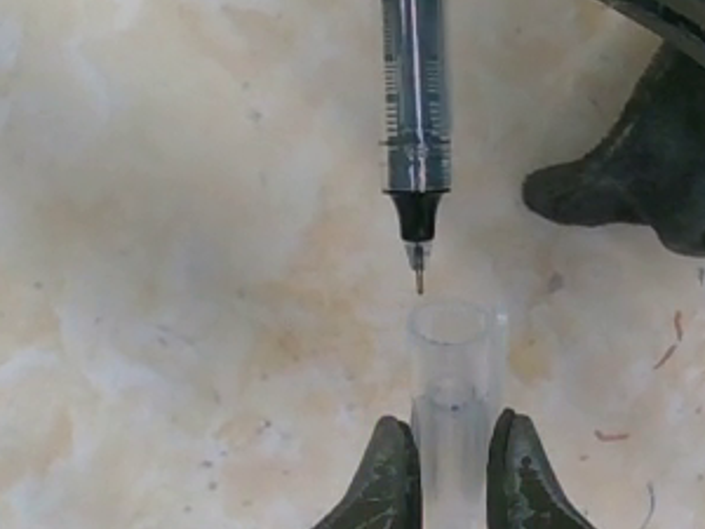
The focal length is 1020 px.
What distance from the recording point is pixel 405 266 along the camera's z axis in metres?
0.312

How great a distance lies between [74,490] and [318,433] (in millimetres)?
72

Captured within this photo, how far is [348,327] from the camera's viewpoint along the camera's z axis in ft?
1.026

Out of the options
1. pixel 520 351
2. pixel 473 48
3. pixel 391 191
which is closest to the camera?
pixel 391 191

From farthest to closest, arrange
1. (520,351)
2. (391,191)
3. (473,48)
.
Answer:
(520,351) > (473,48) > (391,191)

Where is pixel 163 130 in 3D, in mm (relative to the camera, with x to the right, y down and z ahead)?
(-49, -35, 281)

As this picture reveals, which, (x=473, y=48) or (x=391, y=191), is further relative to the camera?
(x=473, y=48)

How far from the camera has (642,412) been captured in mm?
353

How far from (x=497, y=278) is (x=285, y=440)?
83 millimetres

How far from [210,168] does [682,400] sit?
18.9 cm

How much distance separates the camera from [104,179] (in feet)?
0.922

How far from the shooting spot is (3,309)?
0.929 ft

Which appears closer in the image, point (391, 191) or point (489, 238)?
point (391, 191)

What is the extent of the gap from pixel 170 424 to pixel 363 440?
2.38 inches

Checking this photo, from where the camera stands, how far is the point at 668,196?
0.920ft

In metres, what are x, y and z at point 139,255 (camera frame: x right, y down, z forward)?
(-0.057, -0.002, 0.289)

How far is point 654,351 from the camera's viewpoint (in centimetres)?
34.7

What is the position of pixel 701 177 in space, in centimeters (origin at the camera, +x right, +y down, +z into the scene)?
(9.9, -2.5, 28.0)

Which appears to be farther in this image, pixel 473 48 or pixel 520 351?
pixel 520 351

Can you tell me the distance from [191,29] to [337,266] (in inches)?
3.08

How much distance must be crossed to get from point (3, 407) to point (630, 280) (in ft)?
0.646

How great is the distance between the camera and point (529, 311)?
0.328 meters

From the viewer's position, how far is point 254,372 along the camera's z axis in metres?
0.308
